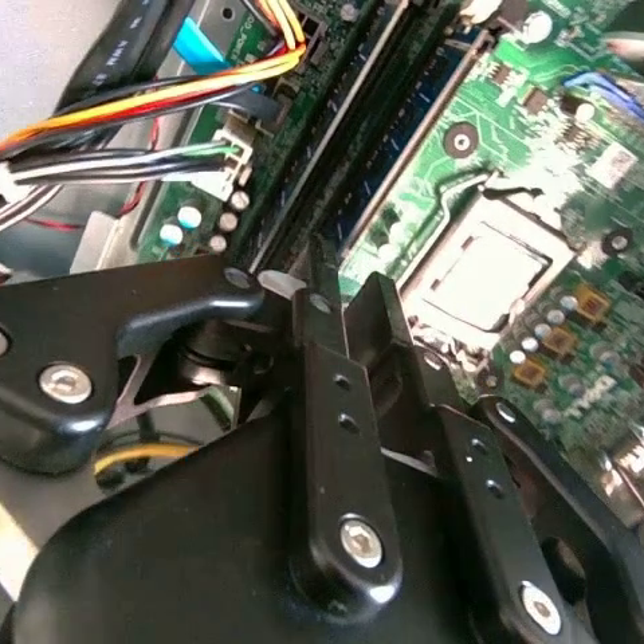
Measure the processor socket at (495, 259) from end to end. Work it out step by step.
Physical span ≈ 5.9 cm
Opposite edges: (427, 335), (534, 216)
Apparent span = √((534 - 427)² + (335 - 216)²) = 160 px
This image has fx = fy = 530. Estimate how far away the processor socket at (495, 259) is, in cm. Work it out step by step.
Depth = focal length · physical span / apparent span = 530 · 5.9 / 160 = 19.5 cm
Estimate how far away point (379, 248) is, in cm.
19.7
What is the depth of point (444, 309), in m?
0.206
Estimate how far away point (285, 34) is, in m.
0.131
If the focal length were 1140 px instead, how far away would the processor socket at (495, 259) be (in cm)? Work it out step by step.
Depth = focal length · physical span / apparent span = 1140 · 5.9 / 160 = 42.0 cm
